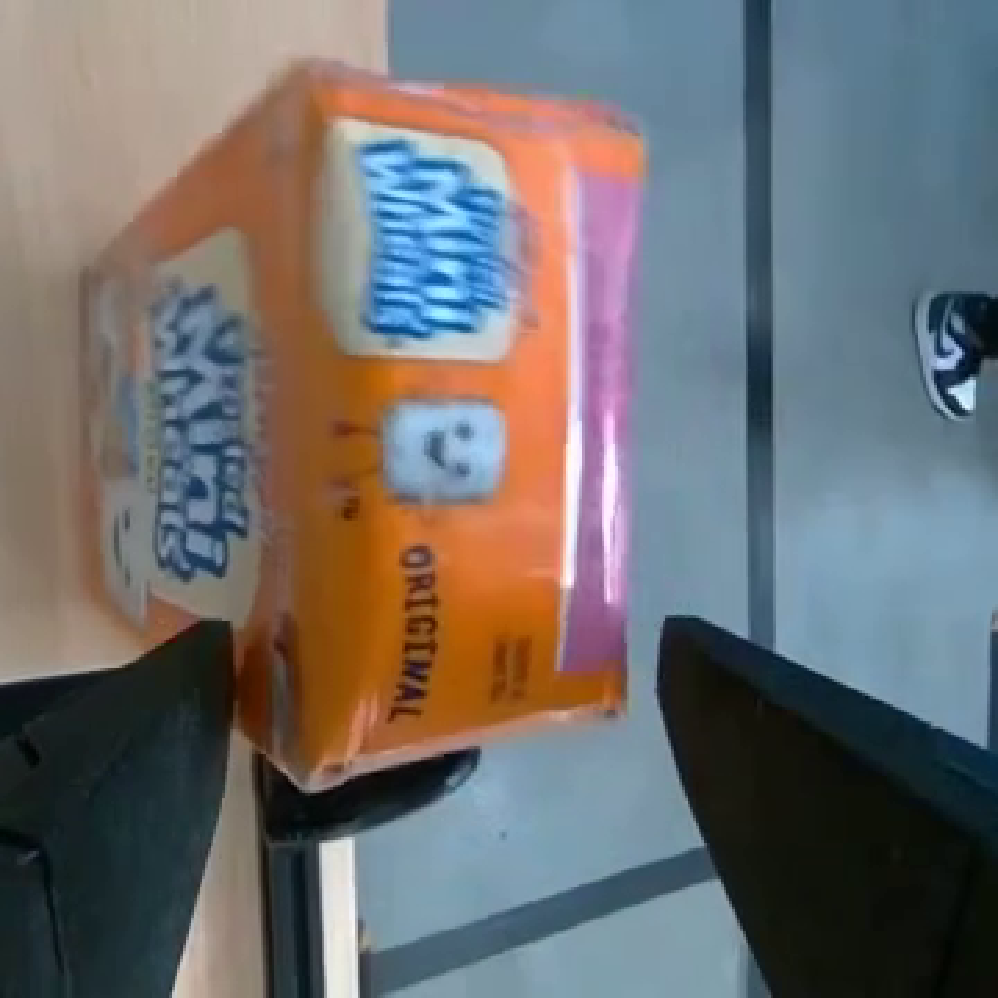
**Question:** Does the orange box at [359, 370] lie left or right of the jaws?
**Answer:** left

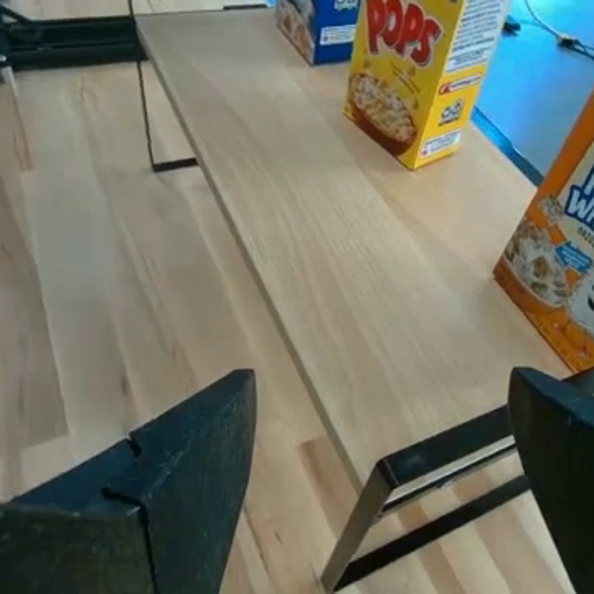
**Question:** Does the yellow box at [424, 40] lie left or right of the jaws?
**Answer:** right

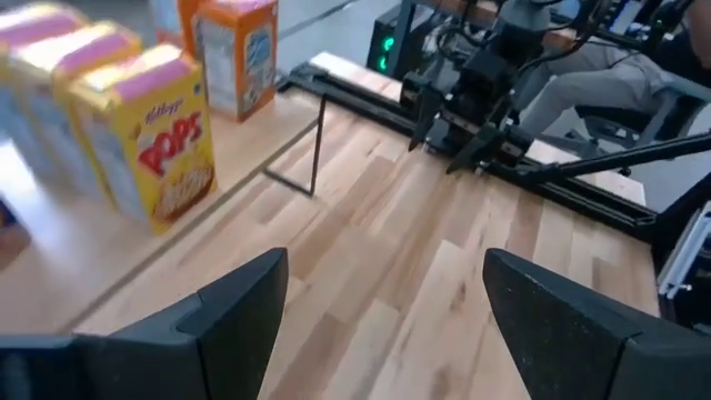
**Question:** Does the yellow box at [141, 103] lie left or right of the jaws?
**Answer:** left

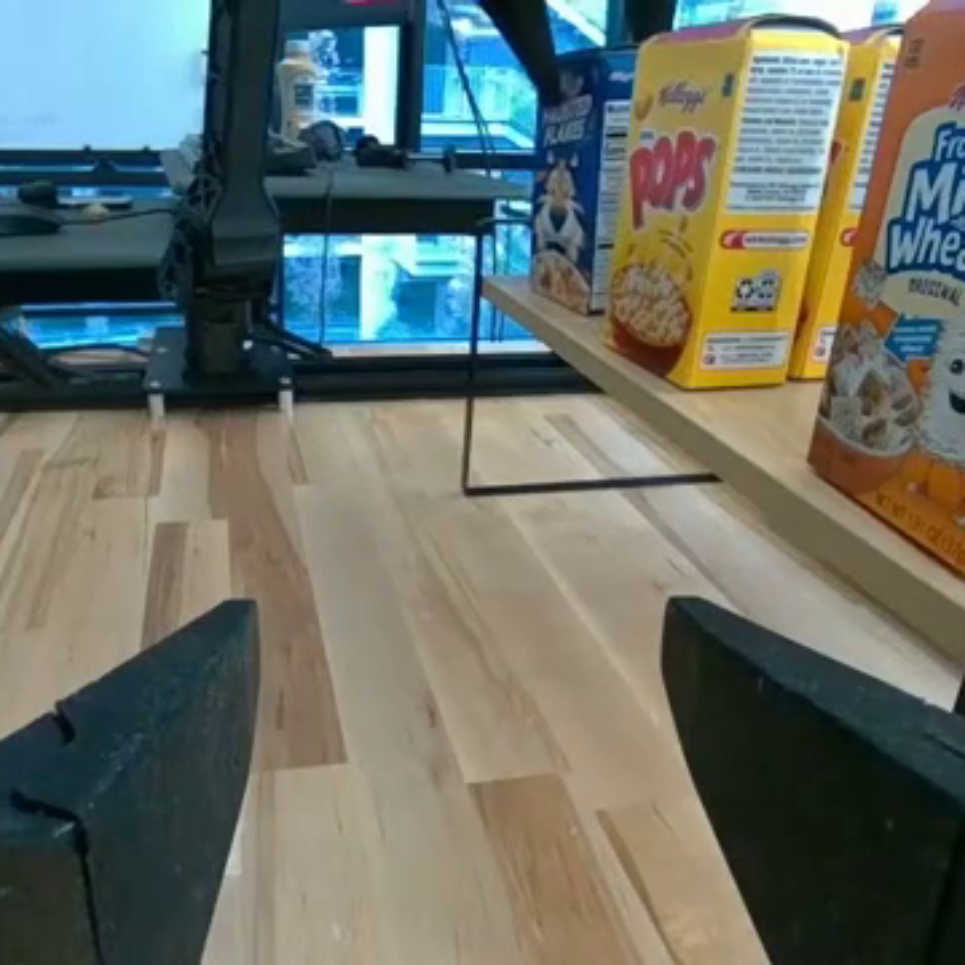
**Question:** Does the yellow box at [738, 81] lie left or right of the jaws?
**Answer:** right

